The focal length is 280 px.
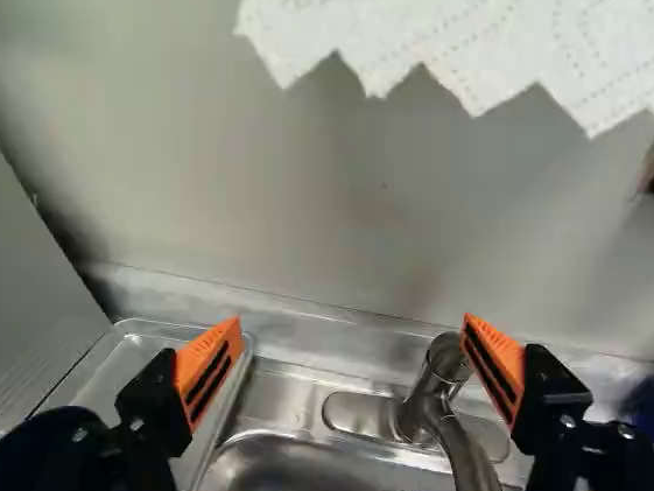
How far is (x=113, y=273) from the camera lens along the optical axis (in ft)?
1.520

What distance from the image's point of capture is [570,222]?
0.909 ft

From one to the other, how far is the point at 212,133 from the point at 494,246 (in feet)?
1.106

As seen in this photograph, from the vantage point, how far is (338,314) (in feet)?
1.371

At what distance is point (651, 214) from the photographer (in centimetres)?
25.4

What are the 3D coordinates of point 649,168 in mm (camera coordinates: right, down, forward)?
(300, -72, 233)

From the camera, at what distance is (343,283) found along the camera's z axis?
397 mm

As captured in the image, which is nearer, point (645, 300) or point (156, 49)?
point (156, 49)

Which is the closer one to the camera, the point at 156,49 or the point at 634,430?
the point at 634,430

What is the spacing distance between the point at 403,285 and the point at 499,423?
25.1cm

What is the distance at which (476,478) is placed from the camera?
0.560 ft

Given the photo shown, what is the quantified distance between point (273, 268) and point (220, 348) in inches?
9.90

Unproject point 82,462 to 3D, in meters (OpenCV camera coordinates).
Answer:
(-0.083, 0.074, 0.094)

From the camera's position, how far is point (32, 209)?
0.326 meters

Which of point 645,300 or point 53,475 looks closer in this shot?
point 53,475

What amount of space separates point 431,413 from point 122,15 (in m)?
0.472

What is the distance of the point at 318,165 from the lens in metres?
0.302

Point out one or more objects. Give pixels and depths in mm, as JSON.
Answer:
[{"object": "tap", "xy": [434, 397], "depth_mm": 283}]
